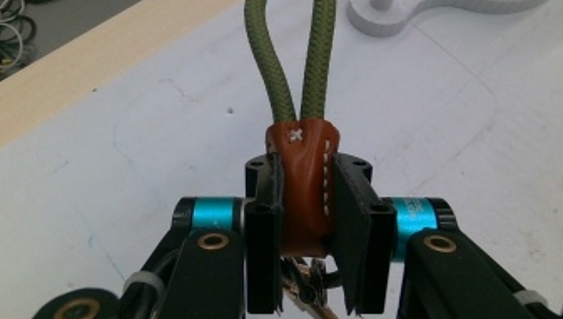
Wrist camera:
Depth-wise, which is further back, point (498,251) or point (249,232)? point (498,251)
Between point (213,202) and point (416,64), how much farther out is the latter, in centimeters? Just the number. 25
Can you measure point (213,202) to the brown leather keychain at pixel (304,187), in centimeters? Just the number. 2
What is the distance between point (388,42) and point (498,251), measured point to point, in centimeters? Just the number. 20
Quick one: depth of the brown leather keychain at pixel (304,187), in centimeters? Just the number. 9
